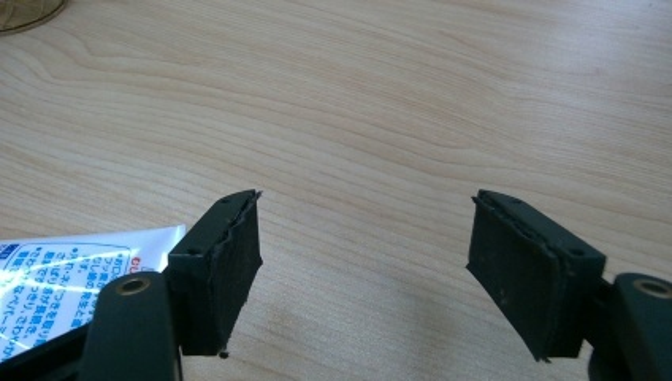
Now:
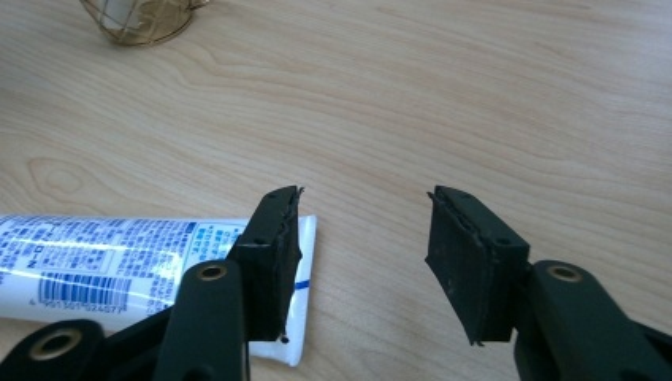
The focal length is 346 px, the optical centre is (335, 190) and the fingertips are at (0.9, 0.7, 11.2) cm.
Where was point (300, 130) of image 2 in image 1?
[182, 128]
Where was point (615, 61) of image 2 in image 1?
[515, 49]
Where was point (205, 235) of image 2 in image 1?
[27, 259]
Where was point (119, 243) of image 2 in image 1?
out of view
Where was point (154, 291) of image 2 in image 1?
out of view
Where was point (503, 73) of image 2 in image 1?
[406, 62]
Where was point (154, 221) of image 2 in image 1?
out of view
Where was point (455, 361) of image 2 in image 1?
out of view
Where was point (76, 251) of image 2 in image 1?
out of view
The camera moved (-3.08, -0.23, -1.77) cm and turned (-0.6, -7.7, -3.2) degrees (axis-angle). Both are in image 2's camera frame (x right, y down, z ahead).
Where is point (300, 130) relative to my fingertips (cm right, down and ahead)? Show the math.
Match in image 1: (182, 128)
Lens distortion: small
With the camera's turn undone = (182, 128) rotated by (0.6, 7.7, 3.2) degrees = (238, 120)
Disparity in x = 238 − 300 = -62 px
Pixels from centre = 238 − 335 = -97 px
Depth = (focal length × move right − pixels from centre × move ahead) ÷ disparity = (346 × (-3.08) − (-97) × (-1.77)) ÷ (-62) = (-1065.68 − 171.69) ÷ (-62) = -1237.37 ÷ (-62) = 20.0 cm
Right of the camera = (x − centre x) × depth ÷ focal length = (300 − 335) × 20.0 ÷ 346 = -2.0 cm
Down from the camera = (y − centre y) × depth ÷ focal length = (130 − 190) × 20.0 ÷ 346 = -3.5 cm
From the fingertips = (right, down, depth) − fingertips = (-2.0, -3.5, 20.0) − (0.9, 0.7, 11.2) = (-2.9, -4.2, 8.8) cm
Between the fingers? no
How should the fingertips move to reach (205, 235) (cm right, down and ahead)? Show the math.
Match in image 1: (27, 259)
Lens distortion: small
With the camera's turn undone = (27, 259) rotated by (0.6, 7.7, 3.2) degrees = (99, 234)
Disparity in x = 99 − 205 = -106 px
Pixels from centre = 99 − 335 = -236 px
Depth = (focal length × move right − pixels from centre × move ahead) ÷ disparity = (346 × (-3.08) − (-236) × (-1.77)) ÷ (-106) = (-1065.68 − 417.72) ÷ (-106) = -1483.4 ÷ (-106) = 14.0 cm
Right of the camera = (x − centre x) × depth ÷ focal length = (205 − 335) × 14.0 ÷ 346 = -5.3 cm
Down from the camera = (y − centre y) × depth ÷ focal length = (235 − 190) × 14.0 ÷ 346 = 1.8 cm
From the fingertips = (right, down, depth) − fingertips = (-5.3, 1.8, 14.0) − (0.9, 0.7, 11.2) = (-6.2, 1.1, 2.8) cm
Between the fingers? no
